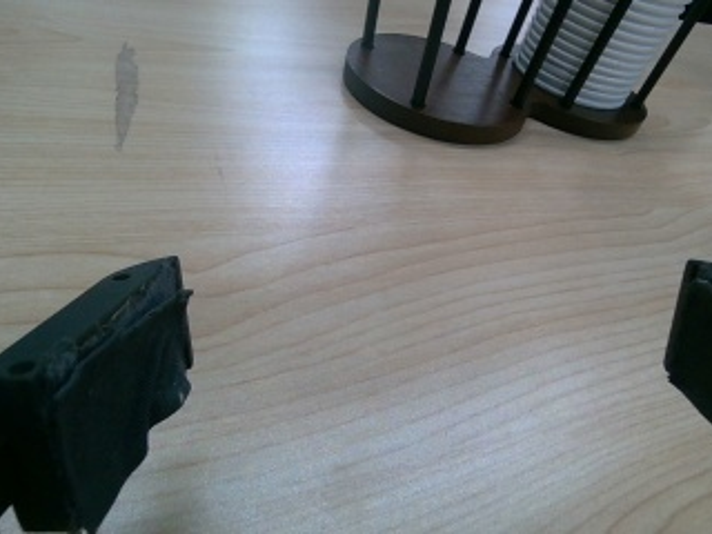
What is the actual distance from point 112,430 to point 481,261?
0.473 feet

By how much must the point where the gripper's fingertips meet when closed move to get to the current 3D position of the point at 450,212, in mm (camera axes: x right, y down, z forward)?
(25, -25, 90)

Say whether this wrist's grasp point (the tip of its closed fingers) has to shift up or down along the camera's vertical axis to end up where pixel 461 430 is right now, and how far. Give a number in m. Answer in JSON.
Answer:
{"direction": "down", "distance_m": 0.043}

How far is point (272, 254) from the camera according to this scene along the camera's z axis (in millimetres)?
164

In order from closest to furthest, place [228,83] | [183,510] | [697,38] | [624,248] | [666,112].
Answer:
[183,510] → [624,248] → [228,83] → [666,112] → [697,38]

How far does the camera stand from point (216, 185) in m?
0.183

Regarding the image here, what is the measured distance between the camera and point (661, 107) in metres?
0.350

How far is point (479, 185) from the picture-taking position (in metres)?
0.220

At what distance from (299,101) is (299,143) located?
0.126 ft

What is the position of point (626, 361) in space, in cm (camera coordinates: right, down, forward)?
(9.3, 3.3, 16.2)

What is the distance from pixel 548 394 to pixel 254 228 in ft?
0.365

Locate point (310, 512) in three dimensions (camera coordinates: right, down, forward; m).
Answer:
(-0.010, 0.056, 0.110)

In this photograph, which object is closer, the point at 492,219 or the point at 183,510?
the point at 183,510

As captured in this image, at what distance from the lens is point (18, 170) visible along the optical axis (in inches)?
6.62

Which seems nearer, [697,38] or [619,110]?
[619,110]

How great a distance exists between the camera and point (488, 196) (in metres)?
0.215

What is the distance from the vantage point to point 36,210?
157mm

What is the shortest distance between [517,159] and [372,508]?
0.630ft

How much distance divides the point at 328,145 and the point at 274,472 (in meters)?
0.145

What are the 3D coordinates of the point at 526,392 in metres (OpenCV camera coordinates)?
(0.052, 0.038, 0.144)

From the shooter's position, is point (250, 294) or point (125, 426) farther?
point (250, 294)

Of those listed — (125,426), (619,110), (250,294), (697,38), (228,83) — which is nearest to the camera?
(125,426)

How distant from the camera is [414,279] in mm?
169

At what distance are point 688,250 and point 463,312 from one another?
0.443 feet

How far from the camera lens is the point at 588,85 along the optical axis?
10.75 inches

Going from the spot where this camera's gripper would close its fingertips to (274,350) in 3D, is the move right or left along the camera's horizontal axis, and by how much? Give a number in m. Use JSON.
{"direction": "left", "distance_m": 0.038}

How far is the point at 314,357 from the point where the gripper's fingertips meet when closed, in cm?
4.6
